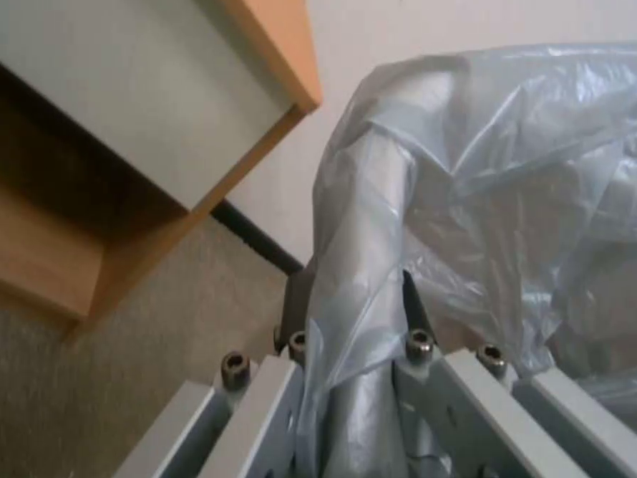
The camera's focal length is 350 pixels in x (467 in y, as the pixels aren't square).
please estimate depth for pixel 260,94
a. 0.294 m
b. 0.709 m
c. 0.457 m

a. 0.294 m

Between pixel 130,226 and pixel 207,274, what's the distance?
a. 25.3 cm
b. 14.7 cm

a. 25.3 cm

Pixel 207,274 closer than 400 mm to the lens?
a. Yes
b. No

b. No

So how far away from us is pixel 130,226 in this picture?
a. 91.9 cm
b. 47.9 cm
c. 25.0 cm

b. 47.9 cm

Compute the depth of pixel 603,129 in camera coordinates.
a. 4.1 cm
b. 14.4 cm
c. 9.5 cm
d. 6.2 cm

b. 14.4 cm

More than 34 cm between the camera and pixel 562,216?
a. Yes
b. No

b. No

